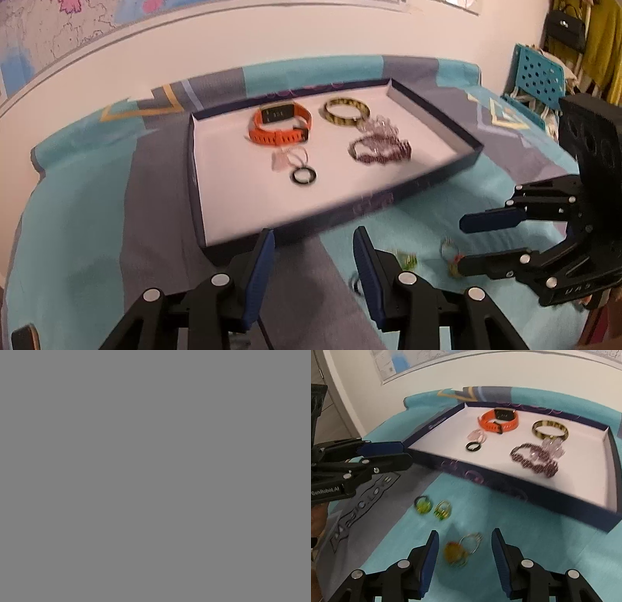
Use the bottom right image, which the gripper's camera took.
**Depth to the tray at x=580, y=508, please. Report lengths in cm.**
10.8cm

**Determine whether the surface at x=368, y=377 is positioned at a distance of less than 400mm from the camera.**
no

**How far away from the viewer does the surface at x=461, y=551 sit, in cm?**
12.3cm

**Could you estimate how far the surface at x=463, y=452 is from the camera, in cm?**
23.4cm

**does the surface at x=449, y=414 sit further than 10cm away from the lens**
yes

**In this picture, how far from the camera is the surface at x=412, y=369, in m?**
0.464m

